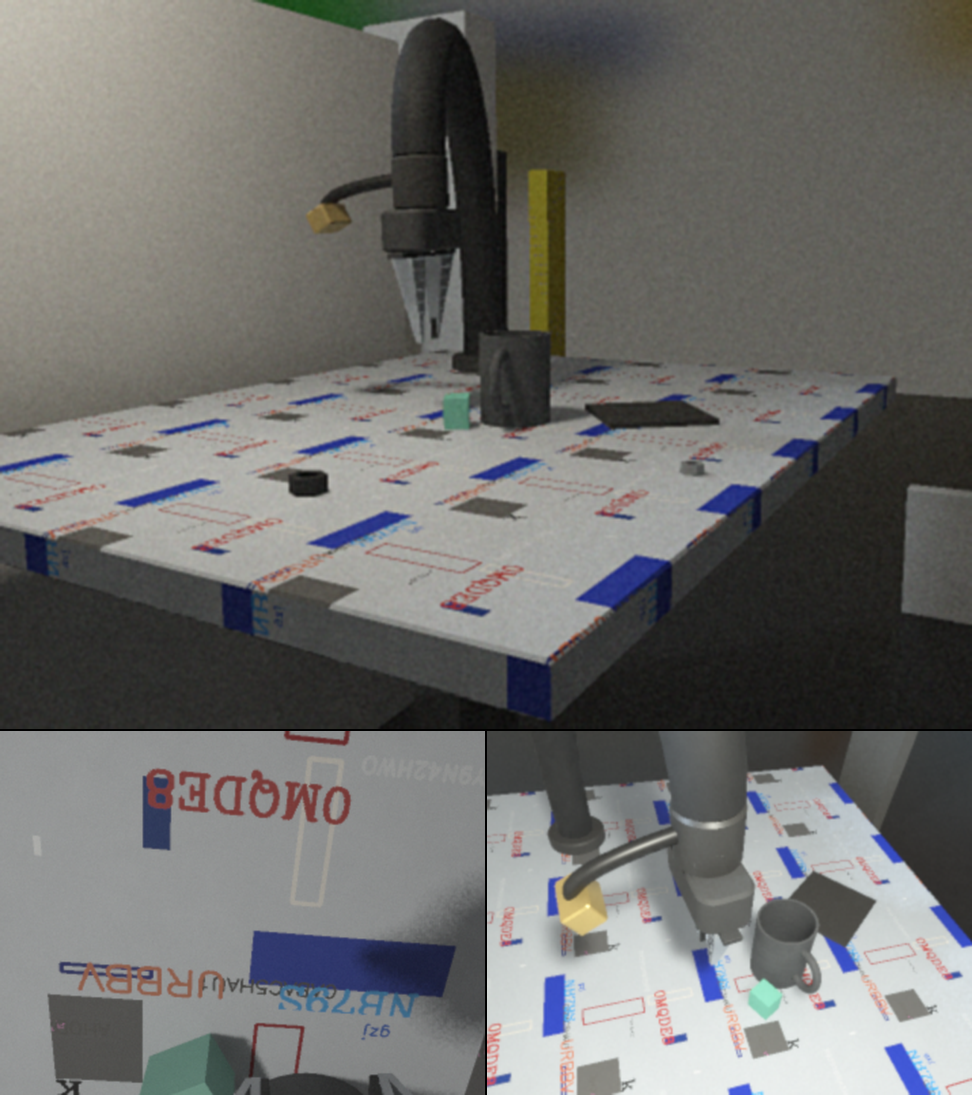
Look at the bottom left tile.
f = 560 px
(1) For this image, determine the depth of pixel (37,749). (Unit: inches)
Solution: 7.4
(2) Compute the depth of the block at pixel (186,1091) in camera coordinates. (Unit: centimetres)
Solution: 20.7
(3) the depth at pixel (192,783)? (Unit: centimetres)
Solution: 19.2
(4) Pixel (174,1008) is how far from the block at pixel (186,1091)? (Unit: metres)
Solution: 0.036
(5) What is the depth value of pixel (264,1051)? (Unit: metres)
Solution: 0.237
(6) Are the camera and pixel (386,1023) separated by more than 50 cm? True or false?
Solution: false
